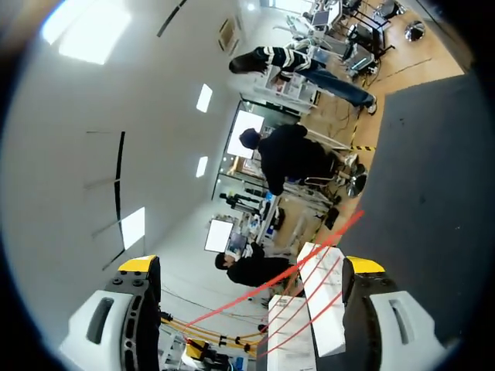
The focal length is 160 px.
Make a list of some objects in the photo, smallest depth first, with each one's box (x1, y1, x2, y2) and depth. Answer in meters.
white desk: [255, 196, 280, 244], 1.831 m
white monitor screen: [227, 111, 264, 158], 1.991 m
white monitor screen: [121, 207, 145, 250], 2.084 m
white monitor screen: [204, 220, 233, 253], 2.484 m
black computer monitor: [226, 233, 248, 256], 2.568 m
white desk: [253, 65, 317, 113], 3.647 m

